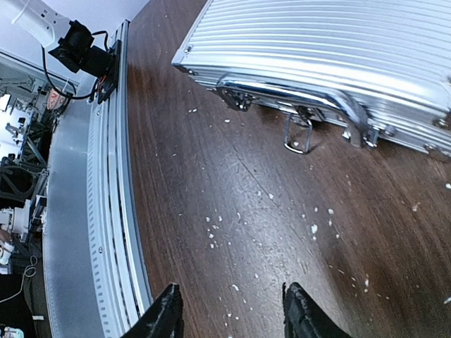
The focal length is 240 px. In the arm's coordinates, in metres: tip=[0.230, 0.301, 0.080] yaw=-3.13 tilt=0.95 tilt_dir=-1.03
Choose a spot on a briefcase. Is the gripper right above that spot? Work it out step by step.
Briefcase: at (362, 66)
Spot straight below the gripper: (291, 278)
Error right in the image ≈ 0.071 m
Error up in the image ≈ 0.093 m
Image right, in the arm's axes = (cos(yaw), sin(yaw)) = (cos(-3.13), sin(-3.13)) = (-1.000, -0.012)
Image up, in the arm's axes = (-sin(yaw), cos(yaw)) = (0.012, -1.000)
Move = error right * image right + error up * image up = 0.071 * (-1.000, -0.012) + 0.093 * (0.012, -1.000) = (-0.070, -0.094) m
Goal = tip + move = (0.230, 0.301) + (-0.070, -0.094) = (0.160, 0.207) m
Length of the move = sqrt((-0.070)^2 + (-0.094)^2) = 0.117 m
Lined up (within 0.02 m)? 0.117 >= 0.02, so no
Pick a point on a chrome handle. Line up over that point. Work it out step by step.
Chrome handle: at (249, 87)
Spot straight below the gripper: (291, 278)
Error right in the image ≈ 0.007 m (measured parallel to the ground, though from here the point appears left of the landing spot)
Error up in the image ≈ 0.110 m
Image right, in the arm's axes = (cos(yaw), sin(yaw)) = (cos(-3.13), sin(-3.13)) = (-1.000, -0.012)
Image up, in the arm's axes = (-sin(yaw), cos(yaw)) = (0.012, -1.000)
Move = error right * image right + error up * image up = 0.007 * (-1.000, -0.012) + 0.110 * (0.012, -1.000) = (-0.006, -0.110) m
Goal = tip + move = (0.230, 0.301) + (-0.006, -0.110) = (0.224, 0.191) m
Length of the move = sqrt((-0.006)^2 + (-0.110)^2) = 0.110 m
Lined up before the move (within 0.02 m)? 0.110 >= 0.02, so no
